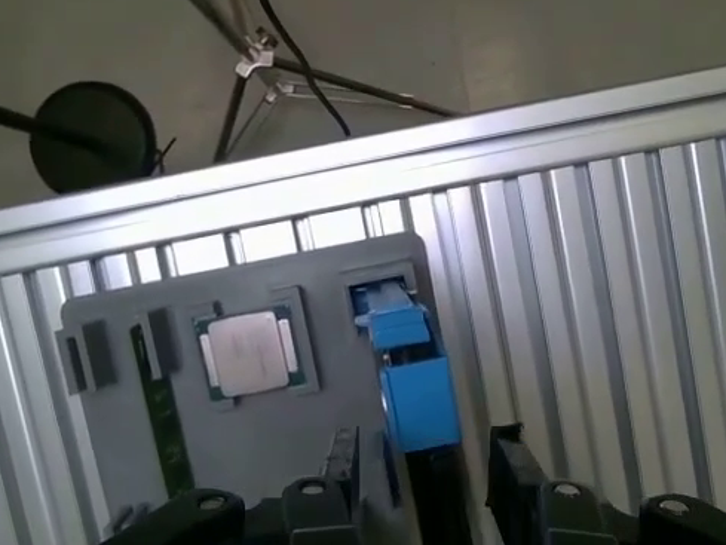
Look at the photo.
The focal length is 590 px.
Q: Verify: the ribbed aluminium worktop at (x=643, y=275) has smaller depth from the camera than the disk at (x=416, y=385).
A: no
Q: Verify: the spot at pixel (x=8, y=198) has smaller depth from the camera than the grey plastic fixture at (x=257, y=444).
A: no
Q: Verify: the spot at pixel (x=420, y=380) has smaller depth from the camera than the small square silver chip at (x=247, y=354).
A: yes
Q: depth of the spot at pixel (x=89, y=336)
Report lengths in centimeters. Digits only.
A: 31.4
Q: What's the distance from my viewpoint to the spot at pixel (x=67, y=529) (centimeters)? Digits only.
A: 34.1
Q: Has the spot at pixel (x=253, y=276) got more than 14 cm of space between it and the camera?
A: yes
